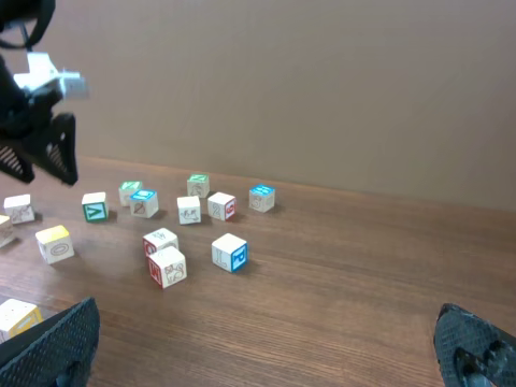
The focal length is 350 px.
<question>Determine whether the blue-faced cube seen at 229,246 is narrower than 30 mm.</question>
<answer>No</answer>
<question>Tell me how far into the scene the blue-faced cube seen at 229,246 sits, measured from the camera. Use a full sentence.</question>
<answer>The camera sees the blue-faced cube seen at 229,246 at a depth of 398 mm.</answer>
